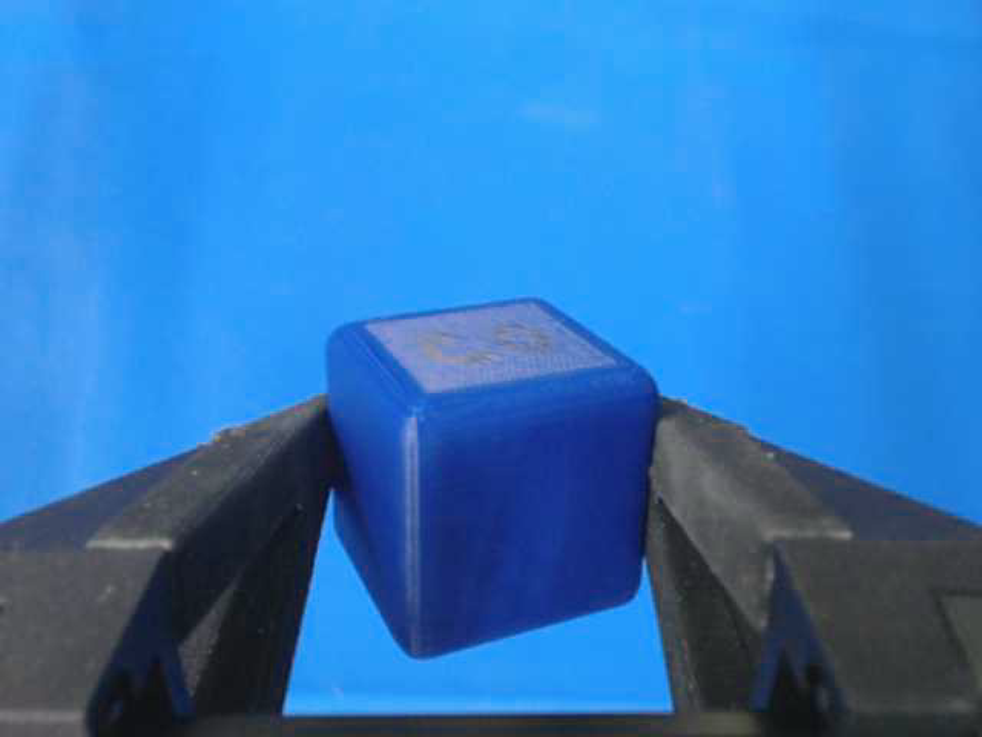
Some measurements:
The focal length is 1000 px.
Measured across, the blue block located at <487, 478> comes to 4.8cm.
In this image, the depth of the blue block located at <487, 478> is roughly 13.3cm.
